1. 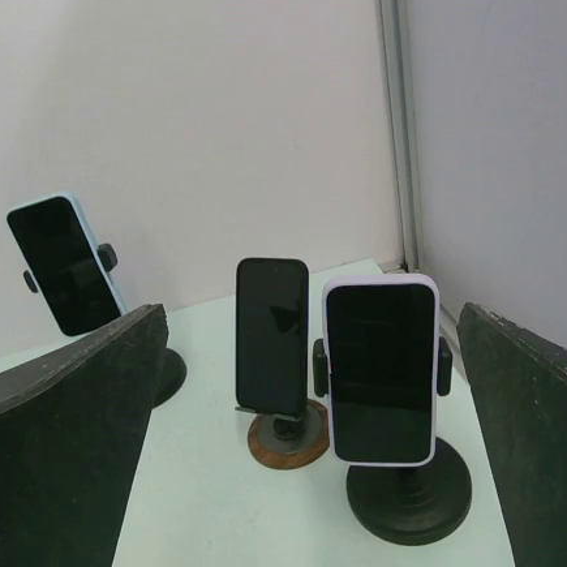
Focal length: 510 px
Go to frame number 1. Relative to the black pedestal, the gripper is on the left.
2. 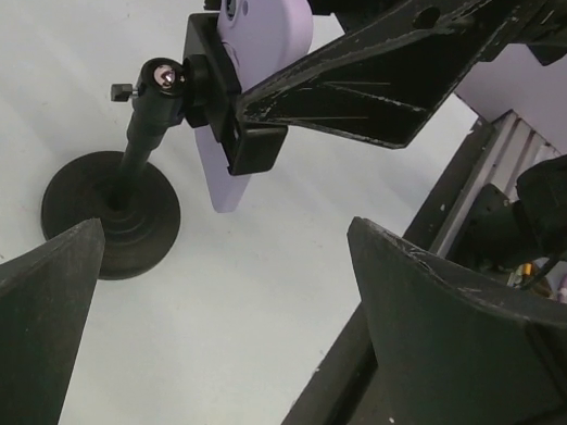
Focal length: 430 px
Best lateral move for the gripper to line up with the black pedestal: left.
